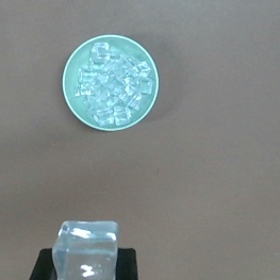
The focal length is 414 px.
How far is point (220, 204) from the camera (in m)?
0.654
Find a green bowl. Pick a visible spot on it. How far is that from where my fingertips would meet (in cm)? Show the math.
Where the fingertips would meet: pixel (87, 271), depth ~ 16.4 cm
Green bowl: pixel (110, 85), depth ~ 59.4 cm
Forward = object depth - fingertip depth = 59.4 - 16.4 = 43.0 cm
Right of the fingertips ~ 0.5 cm
Down from the fingertips ~ -11.0 cm
Distance = sqrt(forward**2 + right**2 + down**2) = sqrt(43.0**2 + 0.5**2 + (-11.0)**2) = 44.4 cm
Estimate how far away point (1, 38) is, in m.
0.622
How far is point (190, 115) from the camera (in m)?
0.631
